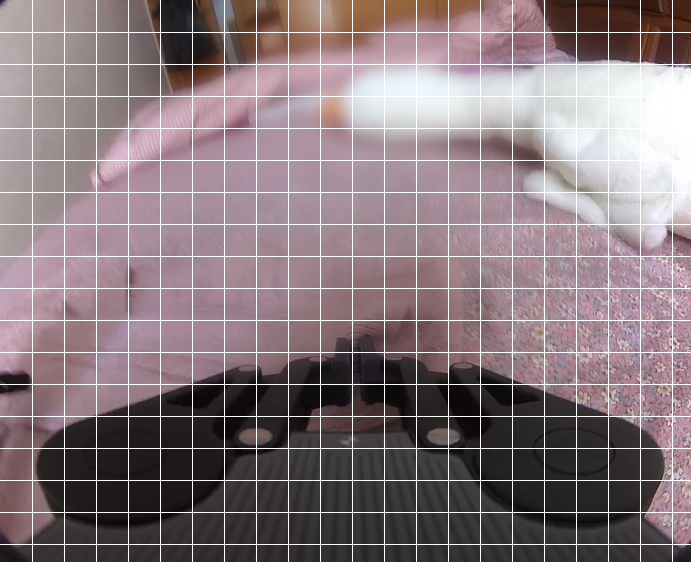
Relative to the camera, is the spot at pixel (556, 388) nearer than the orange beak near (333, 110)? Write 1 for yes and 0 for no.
1

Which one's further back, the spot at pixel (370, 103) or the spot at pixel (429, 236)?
The spot at pixel (370, 103).

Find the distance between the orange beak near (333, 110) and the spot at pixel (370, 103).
Around 115 millimetres.

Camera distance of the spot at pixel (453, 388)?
Around 83 millimetres.

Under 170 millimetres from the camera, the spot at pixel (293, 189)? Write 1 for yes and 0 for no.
0

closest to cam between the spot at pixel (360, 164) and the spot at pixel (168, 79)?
The spot at pixel (360, 164).

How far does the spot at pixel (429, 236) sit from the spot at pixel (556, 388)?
Around 157 millimetres.

